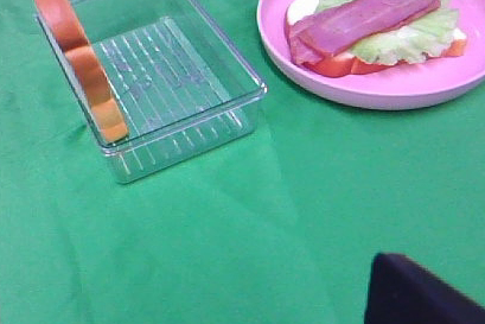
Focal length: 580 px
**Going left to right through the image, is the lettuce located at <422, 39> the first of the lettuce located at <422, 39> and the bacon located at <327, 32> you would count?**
no

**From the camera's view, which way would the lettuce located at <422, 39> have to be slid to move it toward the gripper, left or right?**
left

